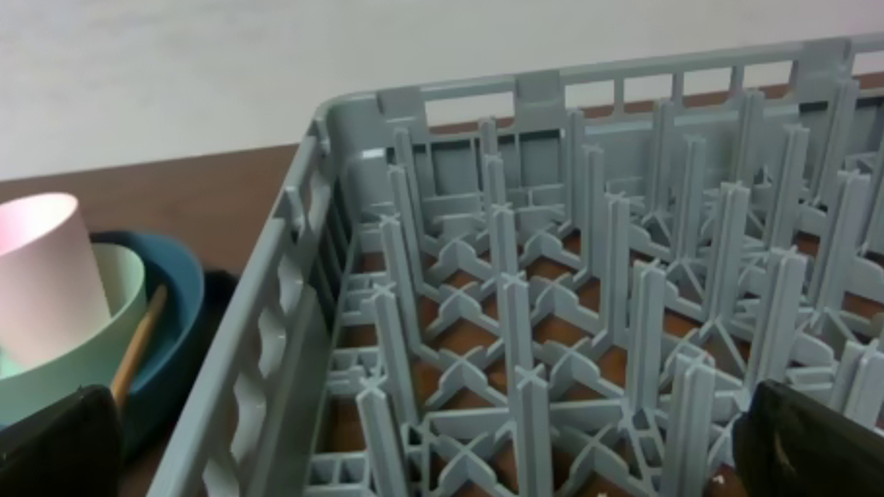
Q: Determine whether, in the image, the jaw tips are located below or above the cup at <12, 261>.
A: below
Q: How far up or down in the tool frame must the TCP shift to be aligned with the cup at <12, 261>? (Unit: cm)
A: down: 8.2
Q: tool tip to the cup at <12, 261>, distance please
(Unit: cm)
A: 29.8
